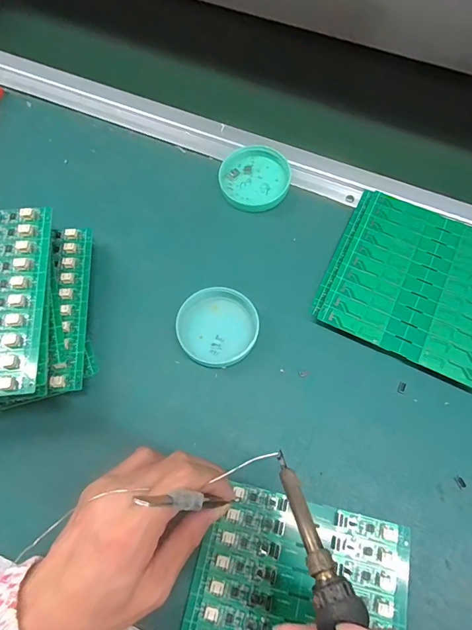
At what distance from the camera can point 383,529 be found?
0.875ft

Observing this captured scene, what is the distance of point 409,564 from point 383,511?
33 mm

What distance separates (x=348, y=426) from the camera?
29.6cm

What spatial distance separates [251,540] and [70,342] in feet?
0.625

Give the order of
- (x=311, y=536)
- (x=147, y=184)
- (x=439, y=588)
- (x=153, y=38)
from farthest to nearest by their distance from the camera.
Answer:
(x=153, y=38), (x=147, y=184), (x=439, y=588), (x=311, y=536)

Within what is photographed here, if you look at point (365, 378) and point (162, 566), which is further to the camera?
point (365, 378)

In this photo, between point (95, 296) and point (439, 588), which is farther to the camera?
point (95, 296)

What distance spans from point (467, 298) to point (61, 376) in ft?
1.060

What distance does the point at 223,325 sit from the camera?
1.063ft

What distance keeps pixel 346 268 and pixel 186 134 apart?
220 millimetres

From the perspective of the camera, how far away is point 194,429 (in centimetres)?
29.4

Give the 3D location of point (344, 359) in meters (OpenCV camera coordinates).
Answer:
(0.086, 0.036, 0.312)

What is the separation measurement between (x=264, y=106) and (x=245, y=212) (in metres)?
0.426

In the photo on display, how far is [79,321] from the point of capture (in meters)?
0.303

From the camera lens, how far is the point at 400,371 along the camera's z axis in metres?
0.311

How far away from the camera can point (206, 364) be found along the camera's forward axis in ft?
1.021

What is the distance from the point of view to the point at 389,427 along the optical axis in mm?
296

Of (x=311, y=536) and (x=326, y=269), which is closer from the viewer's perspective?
(x=311, y=536)

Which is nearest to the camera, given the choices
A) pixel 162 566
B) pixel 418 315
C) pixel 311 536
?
pixel 311 536

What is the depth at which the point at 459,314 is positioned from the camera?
31.7 centimetres

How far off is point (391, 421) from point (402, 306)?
0.092m

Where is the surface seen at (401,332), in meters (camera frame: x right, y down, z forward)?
(0.132, 0.014, 0.312)

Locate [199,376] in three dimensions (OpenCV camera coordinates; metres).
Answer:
(-0.029, 0.048, 0.308)
